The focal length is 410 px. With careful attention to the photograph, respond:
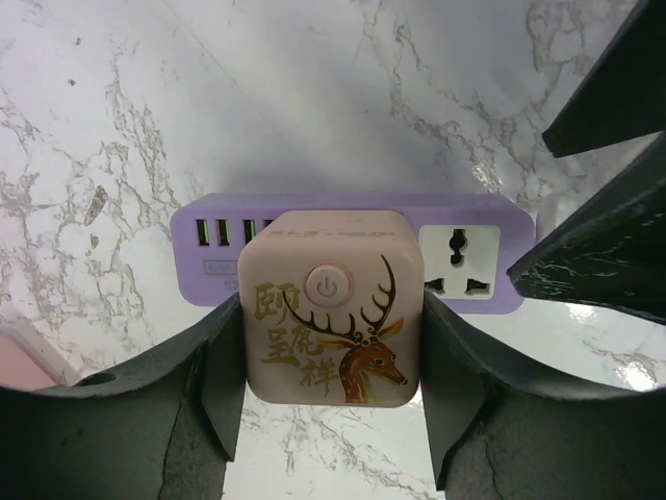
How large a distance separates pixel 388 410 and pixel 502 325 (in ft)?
0.282

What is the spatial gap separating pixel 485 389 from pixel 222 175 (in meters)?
0.196

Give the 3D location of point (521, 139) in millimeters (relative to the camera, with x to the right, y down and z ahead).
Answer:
(98, -60, 217)

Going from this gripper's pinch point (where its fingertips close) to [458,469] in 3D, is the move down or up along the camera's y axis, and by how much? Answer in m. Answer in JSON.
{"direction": "down", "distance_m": 0.034}

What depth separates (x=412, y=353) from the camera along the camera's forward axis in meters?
0.125

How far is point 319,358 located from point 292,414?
0.491 feet

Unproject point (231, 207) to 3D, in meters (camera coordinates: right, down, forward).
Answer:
(-0.046, -0.019, 0.175)

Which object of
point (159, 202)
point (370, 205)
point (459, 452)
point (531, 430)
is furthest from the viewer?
point (159, 202)

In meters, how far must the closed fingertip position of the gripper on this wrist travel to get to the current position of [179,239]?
0.079

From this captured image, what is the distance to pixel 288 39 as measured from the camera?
21.9cm

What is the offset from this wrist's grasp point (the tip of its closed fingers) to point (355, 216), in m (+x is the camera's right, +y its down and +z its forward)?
(0.008, -0.032, 0.006)

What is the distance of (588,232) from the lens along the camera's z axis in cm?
10.9

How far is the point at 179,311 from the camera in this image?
0.827 ft

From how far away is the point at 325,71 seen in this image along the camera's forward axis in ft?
0.723

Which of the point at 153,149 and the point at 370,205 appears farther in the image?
the point at 153,149

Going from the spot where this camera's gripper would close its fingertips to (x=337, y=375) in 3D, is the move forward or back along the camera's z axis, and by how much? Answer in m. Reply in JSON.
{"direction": "back", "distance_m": 0.022}

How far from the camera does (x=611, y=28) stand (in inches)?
8.05

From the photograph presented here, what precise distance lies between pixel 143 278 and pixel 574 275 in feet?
0.758

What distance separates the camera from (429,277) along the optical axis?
0.179m

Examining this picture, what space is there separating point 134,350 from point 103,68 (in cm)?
17.0

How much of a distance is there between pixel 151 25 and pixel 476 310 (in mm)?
229

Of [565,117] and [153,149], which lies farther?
[153,149]

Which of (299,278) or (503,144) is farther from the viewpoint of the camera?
(503,144)

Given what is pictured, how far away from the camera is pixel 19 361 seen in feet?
0.880

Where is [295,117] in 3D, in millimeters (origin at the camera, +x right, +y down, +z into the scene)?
(-25, -74, 226)

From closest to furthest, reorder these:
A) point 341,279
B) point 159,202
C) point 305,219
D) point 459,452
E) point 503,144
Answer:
point 459,452 < point 341,279 < point 305,219 < point 503,144 < point 159,202

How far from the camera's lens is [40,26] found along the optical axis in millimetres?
230
